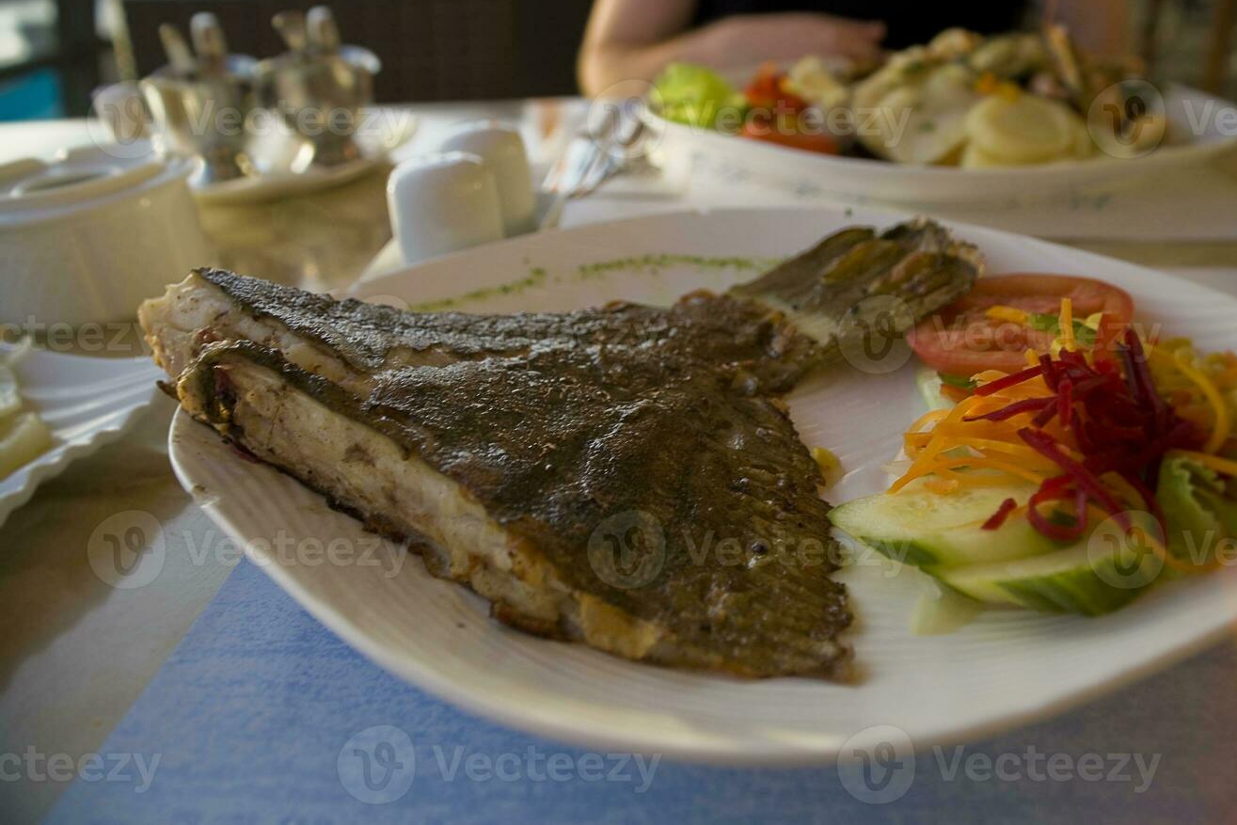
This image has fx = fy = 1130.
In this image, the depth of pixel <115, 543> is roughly 0.31m.
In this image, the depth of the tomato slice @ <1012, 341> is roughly 0.35m.
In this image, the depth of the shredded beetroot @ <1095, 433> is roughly 0.28m.
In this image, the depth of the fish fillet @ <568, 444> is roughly 0.29m.
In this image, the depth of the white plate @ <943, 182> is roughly 0.49m.
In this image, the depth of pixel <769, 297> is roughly 0.39m.
